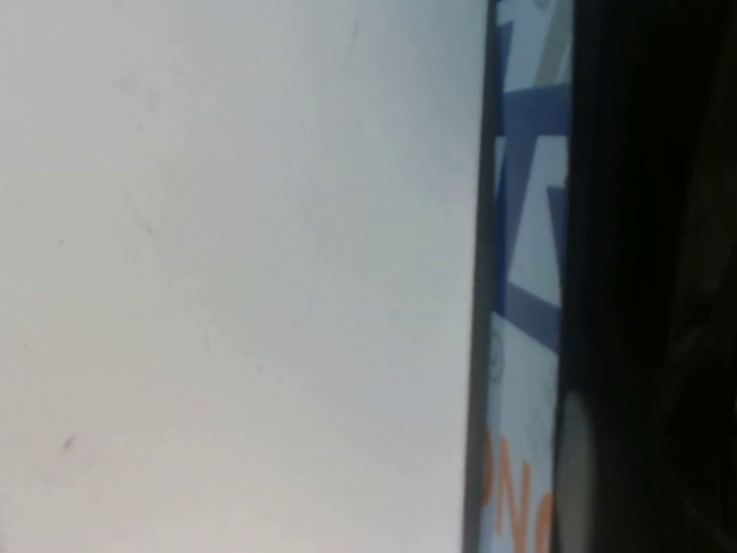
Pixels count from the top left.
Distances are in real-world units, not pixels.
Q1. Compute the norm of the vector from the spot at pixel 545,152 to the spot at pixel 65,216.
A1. 9.0 cm

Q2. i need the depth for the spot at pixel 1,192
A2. 15.3 cm

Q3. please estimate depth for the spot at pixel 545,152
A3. 13.5 cm

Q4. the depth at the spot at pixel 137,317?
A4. 15.9 cm

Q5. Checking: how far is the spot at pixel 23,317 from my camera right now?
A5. 15.5 cm

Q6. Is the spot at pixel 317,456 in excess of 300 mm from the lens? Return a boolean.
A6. false

